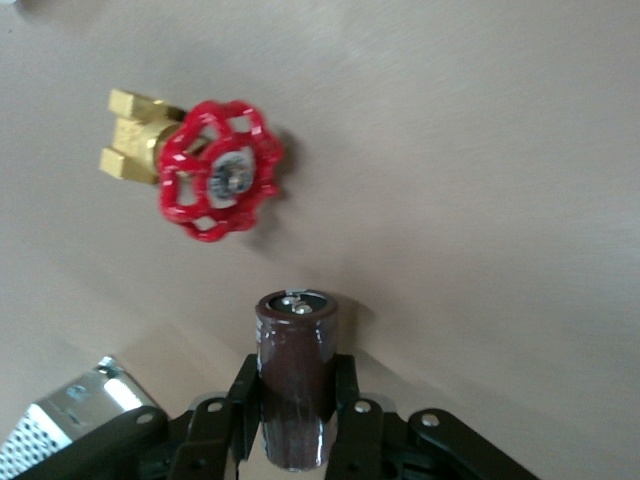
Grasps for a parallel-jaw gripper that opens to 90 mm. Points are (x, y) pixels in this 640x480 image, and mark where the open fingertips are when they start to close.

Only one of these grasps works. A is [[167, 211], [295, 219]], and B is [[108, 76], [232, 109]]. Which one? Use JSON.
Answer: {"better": "A", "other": "finger_hits_object"}

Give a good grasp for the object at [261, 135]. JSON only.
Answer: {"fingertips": [[218, 280], [255, 44]]}

